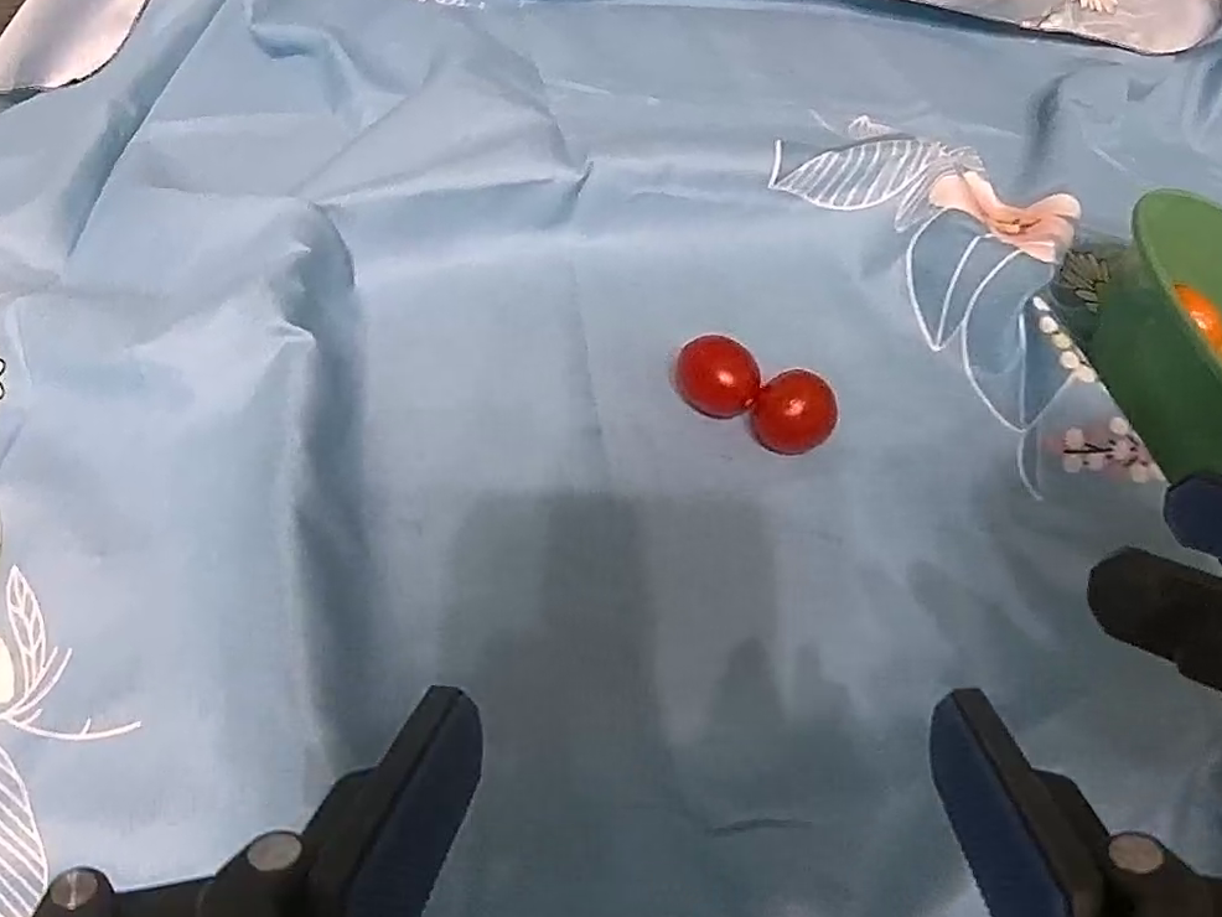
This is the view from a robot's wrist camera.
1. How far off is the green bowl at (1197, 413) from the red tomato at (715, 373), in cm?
About 17.4 centimetres
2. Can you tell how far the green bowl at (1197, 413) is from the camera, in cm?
About 23.2 centimetres
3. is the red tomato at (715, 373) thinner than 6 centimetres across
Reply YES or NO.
YES
